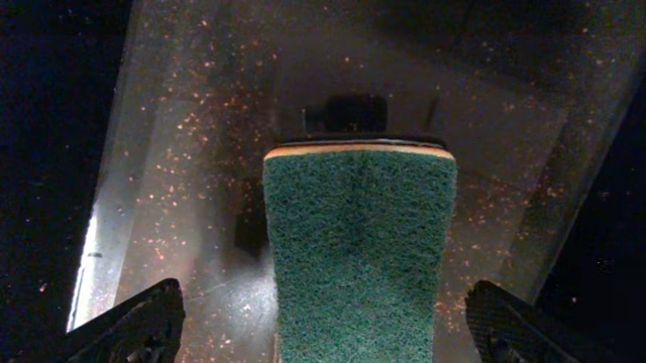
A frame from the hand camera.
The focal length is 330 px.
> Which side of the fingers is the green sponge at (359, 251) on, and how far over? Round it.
Right by 1 cm
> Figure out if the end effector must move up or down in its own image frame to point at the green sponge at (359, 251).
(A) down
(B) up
(B) up
